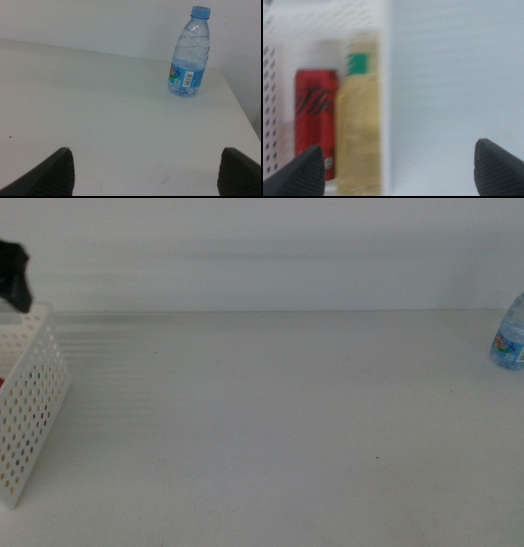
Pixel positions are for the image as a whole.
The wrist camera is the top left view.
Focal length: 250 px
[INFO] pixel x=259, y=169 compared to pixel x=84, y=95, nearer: pixel x=259, y=169
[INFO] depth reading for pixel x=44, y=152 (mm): 324
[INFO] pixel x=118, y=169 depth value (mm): 312
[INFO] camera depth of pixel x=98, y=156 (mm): 328
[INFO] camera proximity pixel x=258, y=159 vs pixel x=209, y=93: pixel x=258, y=159
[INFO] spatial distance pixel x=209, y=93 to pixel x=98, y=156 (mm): 293
